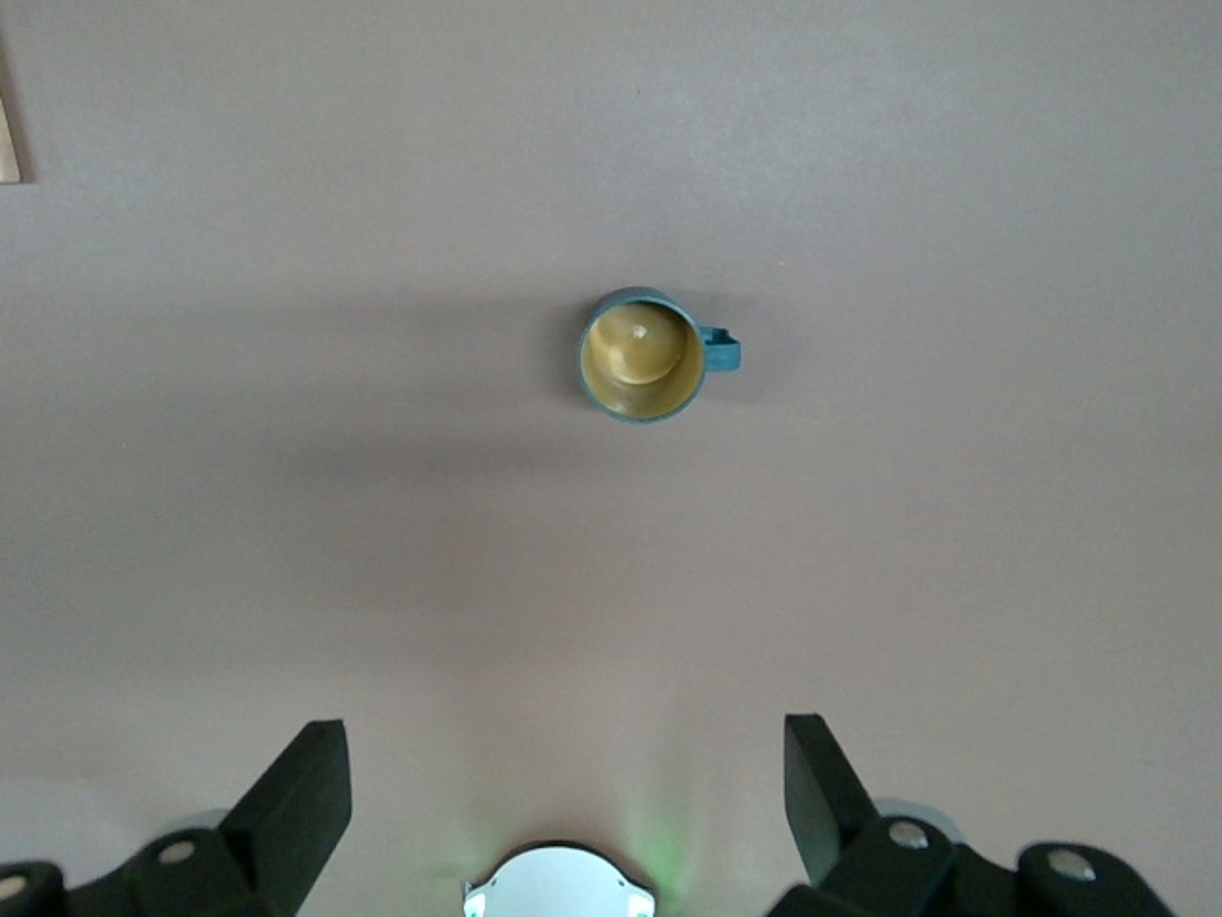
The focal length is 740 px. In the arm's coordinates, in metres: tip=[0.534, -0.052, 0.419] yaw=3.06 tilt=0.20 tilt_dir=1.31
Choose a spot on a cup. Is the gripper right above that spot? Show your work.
Cup: at (646, 354)
Going straight down, the gripper lands at: (614, 373)
Gap right in the picture ≈ 0.024 m
Gap up in the picture ≈ 0.014 m
Picture right, in the arm's axes = (cos(yaw), sin(yaw)) = (cos(3.06), sin(3.06)) = (-0.997, 0.082)
Picture up, in the arm's axes = (-sin(yaw), cos(yaw)) = (-0.082, -0.997)
Move = gap right × picture right + gap up × picture up = 0.024 × (-0.997, 0.082) + 0.014 × (-0.082, -0.997) = (-0.025, -0.012) m
Target = tip + move = (0.534, -0.052) + (-0.025, -0.012) = (0.509, -0.064) m
Distance to move = √((-0.025)² + (-0.012)²) = 0.028 m
Lined up (within 0.02 m)? 0.028 ≥ 0.02, so no
